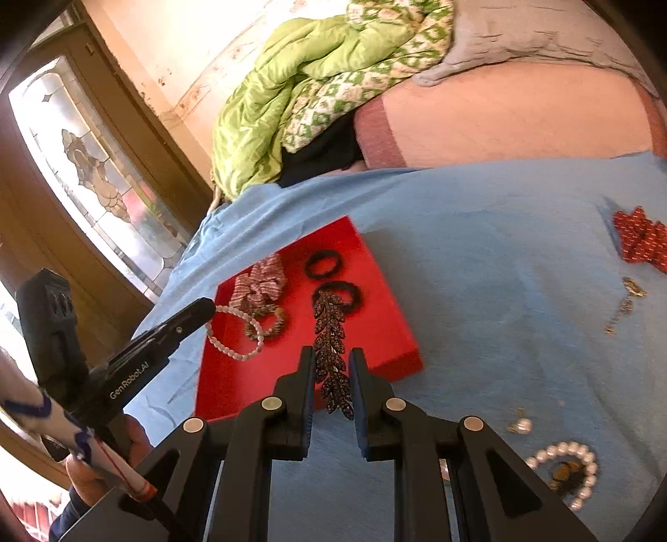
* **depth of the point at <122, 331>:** 31.0 in
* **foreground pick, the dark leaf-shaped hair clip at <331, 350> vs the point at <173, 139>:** the dark leaf-shaped hair clip at <331, 350>
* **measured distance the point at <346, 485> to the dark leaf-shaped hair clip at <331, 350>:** 5.0 in
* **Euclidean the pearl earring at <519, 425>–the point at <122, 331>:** 46.8 in
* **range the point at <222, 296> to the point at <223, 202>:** 23.1 in
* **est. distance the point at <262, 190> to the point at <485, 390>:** 25.6 in
